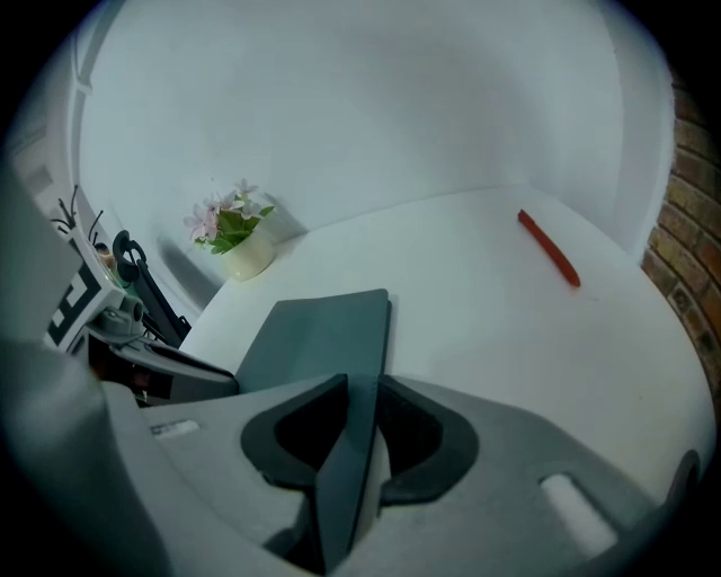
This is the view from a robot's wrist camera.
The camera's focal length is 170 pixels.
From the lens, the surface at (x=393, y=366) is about 0.120 meters away.
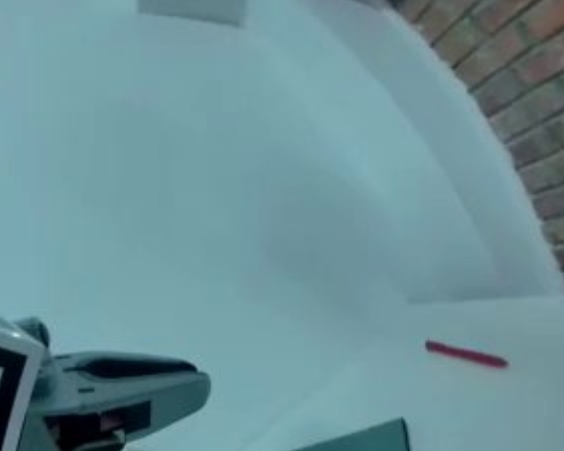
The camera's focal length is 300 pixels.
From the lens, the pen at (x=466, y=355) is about 0.362 meters away.
